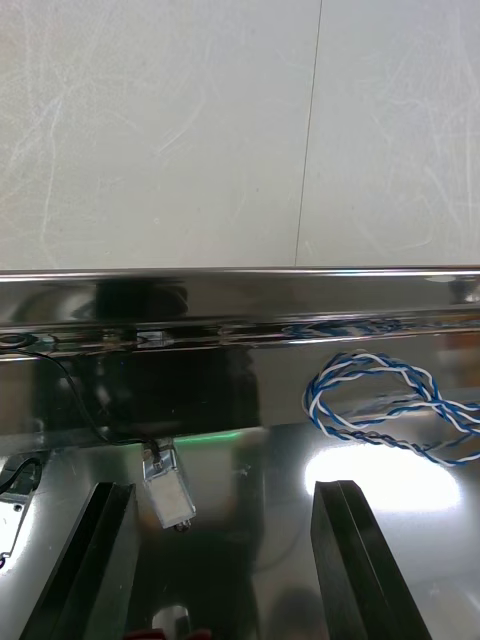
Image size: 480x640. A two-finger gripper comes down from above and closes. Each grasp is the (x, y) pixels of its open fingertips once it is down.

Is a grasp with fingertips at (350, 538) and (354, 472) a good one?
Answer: No

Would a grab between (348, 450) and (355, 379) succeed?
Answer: Yes

